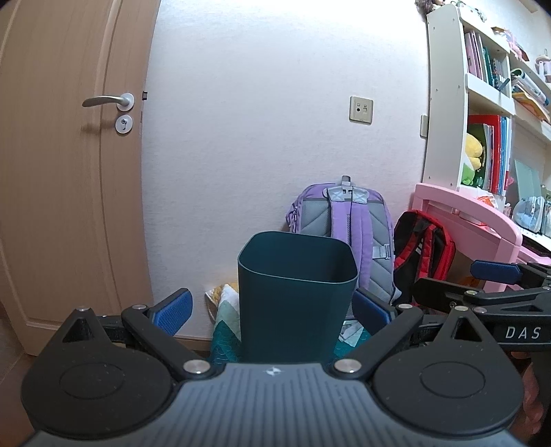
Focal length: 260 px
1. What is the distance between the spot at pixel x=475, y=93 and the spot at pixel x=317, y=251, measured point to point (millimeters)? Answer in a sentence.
That's roughly 735 millimeters.
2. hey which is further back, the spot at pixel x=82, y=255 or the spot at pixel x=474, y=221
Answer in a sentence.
The spot at pixel x=82, y=255 is farther.
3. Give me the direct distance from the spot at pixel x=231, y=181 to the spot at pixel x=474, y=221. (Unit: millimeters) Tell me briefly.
approx 757 millimeters
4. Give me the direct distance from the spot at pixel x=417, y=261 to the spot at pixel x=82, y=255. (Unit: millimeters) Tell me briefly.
Around 1074 millimeters, point to point.
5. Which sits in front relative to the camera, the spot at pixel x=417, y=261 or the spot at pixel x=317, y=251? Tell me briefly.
Should be the spot at pixel x=317, y=251.
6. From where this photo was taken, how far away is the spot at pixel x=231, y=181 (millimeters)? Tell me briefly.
Roughly 812 millimeters.
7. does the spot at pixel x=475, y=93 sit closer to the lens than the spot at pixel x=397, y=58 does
Yes.
